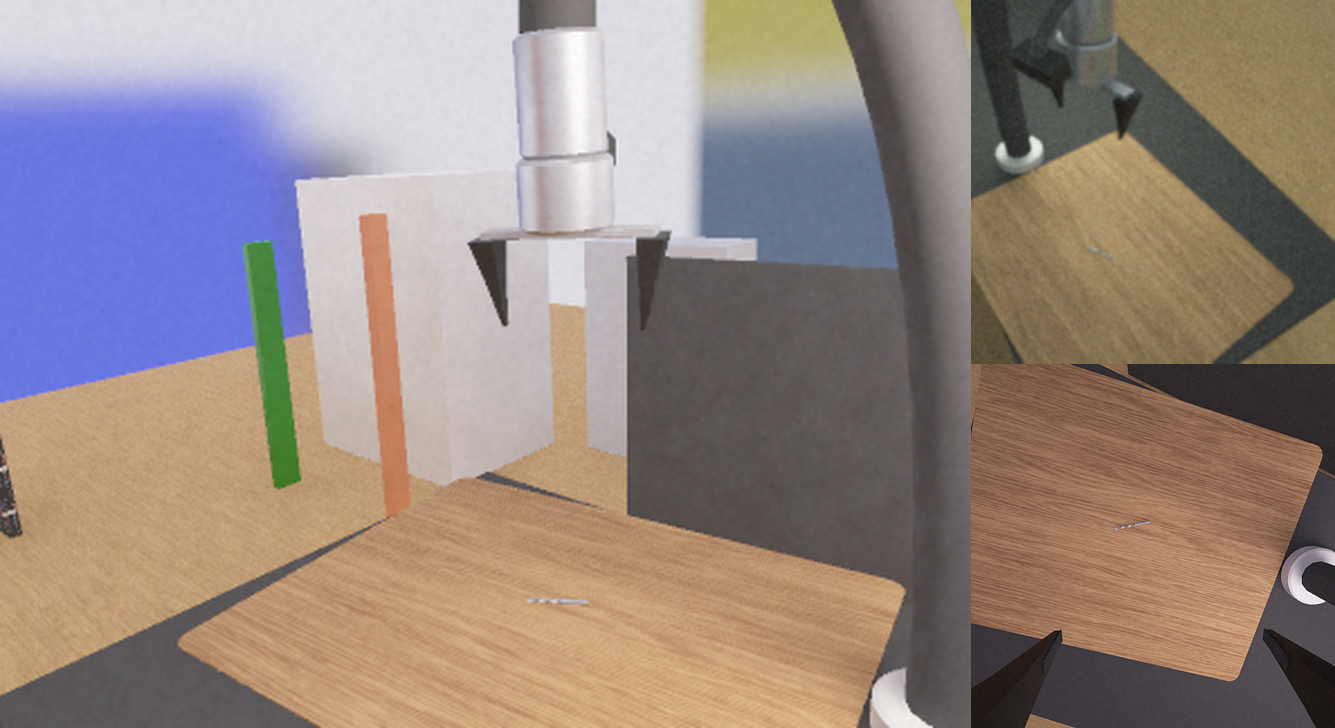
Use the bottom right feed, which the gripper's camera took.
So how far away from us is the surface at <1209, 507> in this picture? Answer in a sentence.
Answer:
The surface at <1209, 507> sits 0.362 m from the camera.
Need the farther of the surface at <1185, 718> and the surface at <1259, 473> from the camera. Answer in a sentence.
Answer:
Between the surface at <1185, 718> and the surface at <1259, 473>, the greater distance from the camera belongs to the surface at <1185, 718>.
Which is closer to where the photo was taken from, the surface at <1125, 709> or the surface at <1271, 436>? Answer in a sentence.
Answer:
Measured from the camera, the closer of the surface at <1125, 709> and the surface at <1271, 436> is the surface at <1271, 436>.
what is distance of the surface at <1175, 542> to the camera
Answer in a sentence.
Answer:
From the lens, the surface at <1175, 542> is about 0.369 m away.
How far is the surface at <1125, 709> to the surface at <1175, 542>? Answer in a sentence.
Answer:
A string stretched from the surface at <1125, 709> to the surface at <1175, 542> would measure 0.306 m.
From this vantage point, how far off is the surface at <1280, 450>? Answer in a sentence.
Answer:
From the look of it, the surface at <1280, 450> is 0.350 m from the camera.
